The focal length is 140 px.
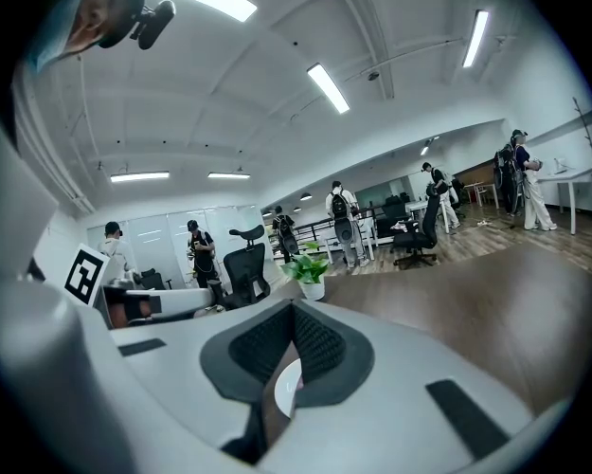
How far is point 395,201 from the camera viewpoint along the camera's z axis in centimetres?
268.2

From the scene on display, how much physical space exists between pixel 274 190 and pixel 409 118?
465.0 centimetres

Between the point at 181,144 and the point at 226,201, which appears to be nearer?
the point at 181,144

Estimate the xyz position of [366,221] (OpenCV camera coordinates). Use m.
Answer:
(1.546, -0.338, 2.961)

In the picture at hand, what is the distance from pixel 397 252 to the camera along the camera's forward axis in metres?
2.48

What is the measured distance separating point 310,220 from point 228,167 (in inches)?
141.12

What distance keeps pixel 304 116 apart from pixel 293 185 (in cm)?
215.4

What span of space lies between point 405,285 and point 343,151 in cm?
399.1

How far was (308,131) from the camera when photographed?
11.643 ft

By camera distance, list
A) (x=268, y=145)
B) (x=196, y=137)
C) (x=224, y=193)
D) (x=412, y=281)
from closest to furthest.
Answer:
(x=412, y=281) < (x=196, y=137) < (x=268, y=145) < (x=224, y=193)

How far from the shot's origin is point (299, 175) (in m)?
4.38

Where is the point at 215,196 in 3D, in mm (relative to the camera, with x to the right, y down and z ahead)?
(-2776, -1374, 4448)

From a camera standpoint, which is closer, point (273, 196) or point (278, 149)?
point (278, 149)

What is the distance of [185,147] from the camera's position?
9.189 ft

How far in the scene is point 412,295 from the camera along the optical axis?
362 millimetres

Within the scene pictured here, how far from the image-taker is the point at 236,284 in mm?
1347

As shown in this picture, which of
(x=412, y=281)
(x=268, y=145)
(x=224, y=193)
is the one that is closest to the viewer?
(x=412, y=281)

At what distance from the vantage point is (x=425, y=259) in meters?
1.59

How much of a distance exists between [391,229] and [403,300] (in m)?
2.66

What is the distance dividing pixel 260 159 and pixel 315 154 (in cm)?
205.1

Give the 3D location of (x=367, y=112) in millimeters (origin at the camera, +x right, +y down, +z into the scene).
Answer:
(1792, -3111, 2662)

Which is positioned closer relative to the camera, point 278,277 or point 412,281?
point 412,281

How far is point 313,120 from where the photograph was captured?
3.15 meters
